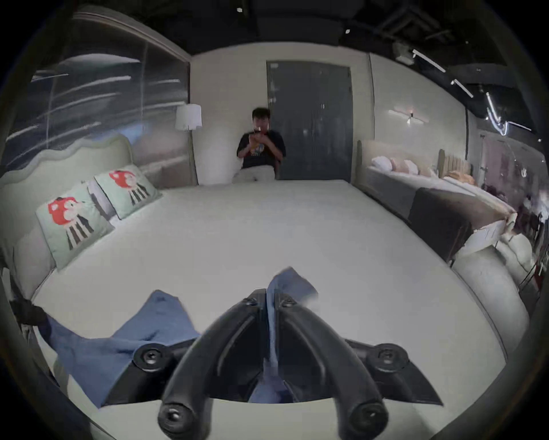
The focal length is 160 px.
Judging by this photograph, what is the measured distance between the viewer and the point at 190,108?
5.193 ft

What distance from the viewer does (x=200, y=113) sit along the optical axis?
1747 mm

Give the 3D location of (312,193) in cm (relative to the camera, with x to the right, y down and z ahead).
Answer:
(22.1, -15.8, 90.8)

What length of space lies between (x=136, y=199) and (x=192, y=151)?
200.3cm

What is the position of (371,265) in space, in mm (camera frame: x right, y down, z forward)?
(250, 115, 363)

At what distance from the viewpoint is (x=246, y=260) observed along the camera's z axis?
1.353 ft

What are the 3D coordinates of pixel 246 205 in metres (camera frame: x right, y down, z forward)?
(-0.132, -0.075, 0.772)

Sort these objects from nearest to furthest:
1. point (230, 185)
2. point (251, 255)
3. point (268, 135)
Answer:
1. point (251, 255)
2. point (230, 185)
3. point (268, 135)

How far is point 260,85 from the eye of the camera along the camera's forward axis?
205.5 cm

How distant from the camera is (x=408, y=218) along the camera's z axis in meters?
1.353

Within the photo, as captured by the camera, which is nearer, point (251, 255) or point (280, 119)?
point (251, 255)

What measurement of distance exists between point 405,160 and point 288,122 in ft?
6.890

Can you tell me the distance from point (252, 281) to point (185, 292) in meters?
0.156

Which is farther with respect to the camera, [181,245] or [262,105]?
[262,105]

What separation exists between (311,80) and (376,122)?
1364mm

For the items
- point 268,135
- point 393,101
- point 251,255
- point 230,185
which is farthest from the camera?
point 393,101

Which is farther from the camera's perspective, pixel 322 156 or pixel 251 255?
pixel 322 156

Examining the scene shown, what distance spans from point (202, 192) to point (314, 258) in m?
0.935

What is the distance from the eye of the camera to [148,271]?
0.355m

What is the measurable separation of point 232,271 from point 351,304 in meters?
0.276

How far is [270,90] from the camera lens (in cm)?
210.5

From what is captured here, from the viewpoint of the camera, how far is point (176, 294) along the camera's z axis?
0.985 feet

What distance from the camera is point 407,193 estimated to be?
138.2 cm
